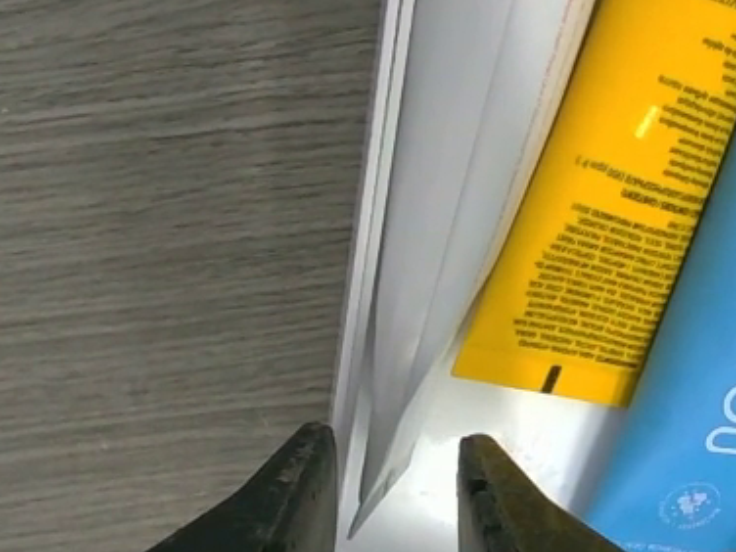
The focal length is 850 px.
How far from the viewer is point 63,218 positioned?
185 millimetres

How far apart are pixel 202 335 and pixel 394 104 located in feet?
0.238

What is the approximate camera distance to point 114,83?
0.180 metres

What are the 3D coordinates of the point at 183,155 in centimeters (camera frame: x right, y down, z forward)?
(-3.9, -2.5, 18.3)

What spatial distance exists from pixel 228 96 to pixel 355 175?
1.21 inches

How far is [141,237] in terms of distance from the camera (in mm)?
186

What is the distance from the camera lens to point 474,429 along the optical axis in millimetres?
188

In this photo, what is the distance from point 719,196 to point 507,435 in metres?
0.068

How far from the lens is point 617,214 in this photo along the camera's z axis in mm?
159

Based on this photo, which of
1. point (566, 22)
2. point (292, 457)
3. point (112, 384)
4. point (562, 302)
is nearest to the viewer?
point (292, 457)

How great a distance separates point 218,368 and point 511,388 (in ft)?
0.216

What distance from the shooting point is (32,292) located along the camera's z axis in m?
0.188

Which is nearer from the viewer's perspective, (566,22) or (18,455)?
(566,22)

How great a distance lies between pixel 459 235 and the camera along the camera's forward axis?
0.483 feet

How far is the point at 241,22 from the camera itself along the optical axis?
0.178m

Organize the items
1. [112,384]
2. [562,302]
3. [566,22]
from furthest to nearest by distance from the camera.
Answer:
[112,384] > [562,302] > [566,22]

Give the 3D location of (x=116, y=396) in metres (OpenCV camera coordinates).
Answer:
(-0.057, 0.027, 0.192)

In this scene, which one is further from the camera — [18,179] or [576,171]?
[18,179]

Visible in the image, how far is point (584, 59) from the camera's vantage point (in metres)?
0.154

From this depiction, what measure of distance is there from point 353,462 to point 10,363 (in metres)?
0.085

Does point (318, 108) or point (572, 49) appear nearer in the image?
point (572, 49)

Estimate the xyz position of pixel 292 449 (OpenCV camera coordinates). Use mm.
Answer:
(-11, 27, 128)

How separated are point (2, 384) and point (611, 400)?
135 mm
